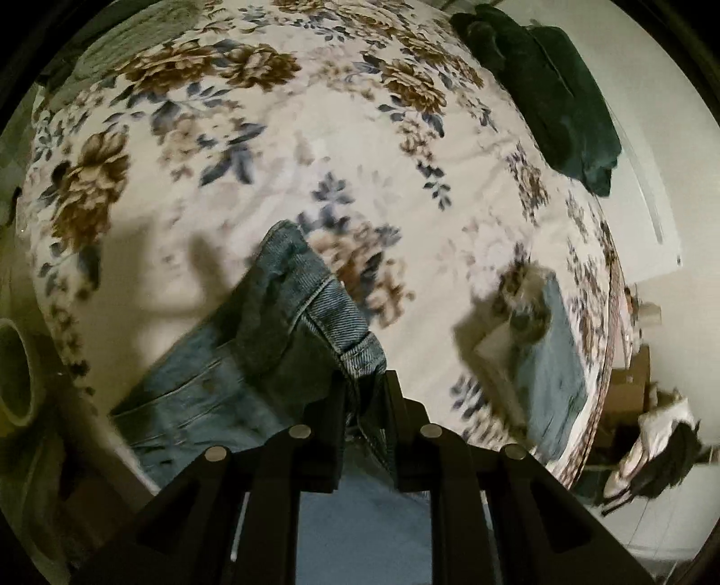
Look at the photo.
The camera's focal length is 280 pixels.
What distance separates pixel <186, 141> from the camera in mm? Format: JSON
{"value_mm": 242}

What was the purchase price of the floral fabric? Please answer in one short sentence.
The price of the floral fabric cannot be determined from the photo.

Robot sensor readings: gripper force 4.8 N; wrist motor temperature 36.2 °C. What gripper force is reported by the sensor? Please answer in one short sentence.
The reported gripper force is 4.8 N.

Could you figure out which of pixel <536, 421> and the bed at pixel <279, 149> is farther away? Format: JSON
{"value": "pixel <536, 421>"}

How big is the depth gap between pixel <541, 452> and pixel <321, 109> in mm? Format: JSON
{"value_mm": 70}

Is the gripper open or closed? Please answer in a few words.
Nearly closed.

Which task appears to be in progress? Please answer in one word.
Folding

